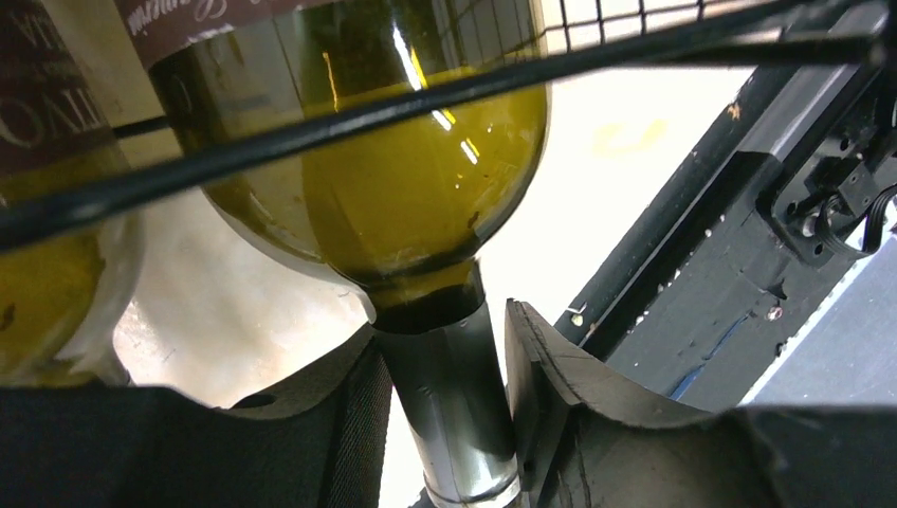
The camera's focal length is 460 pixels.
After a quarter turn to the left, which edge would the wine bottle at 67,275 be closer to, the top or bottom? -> Bottom
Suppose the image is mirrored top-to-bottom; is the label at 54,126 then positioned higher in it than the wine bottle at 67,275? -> No
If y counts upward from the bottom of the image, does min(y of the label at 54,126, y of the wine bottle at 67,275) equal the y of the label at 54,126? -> No
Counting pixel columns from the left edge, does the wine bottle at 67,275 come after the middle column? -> No
